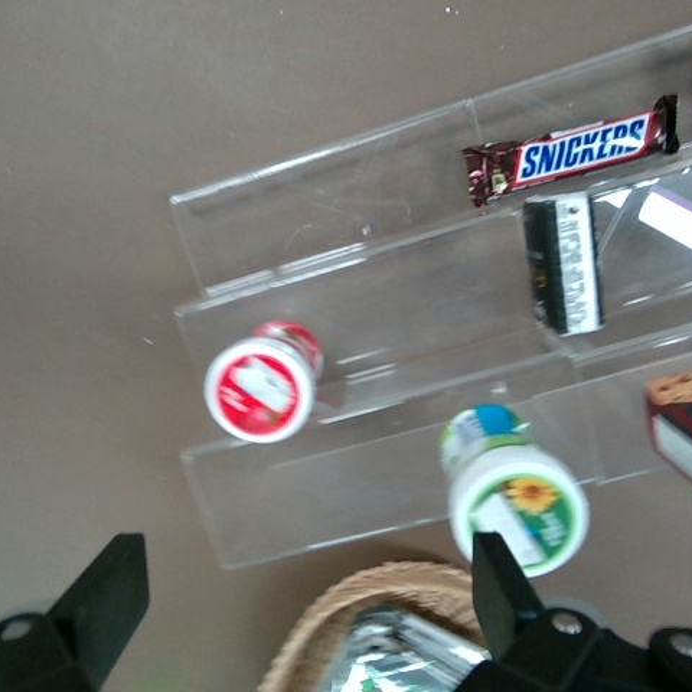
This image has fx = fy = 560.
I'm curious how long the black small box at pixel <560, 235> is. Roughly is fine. approximately 74 mm
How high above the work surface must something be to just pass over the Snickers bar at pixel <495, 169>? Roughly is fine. approximately 50 mm
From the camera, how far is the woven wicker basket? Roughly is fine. approximately 456 mm
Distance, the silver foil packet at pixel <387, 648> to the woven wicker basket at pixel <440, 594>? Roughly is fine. approximately 65 mm
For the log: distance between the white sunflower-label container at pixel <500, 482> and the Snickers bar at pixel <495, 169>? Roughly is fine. approximately 241 mm
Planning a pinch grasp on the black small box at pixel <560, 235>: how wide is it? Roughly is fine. approximately 39 mm
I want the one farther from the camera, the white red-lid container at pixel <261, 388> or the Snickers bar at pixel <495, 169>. the Snickers bar
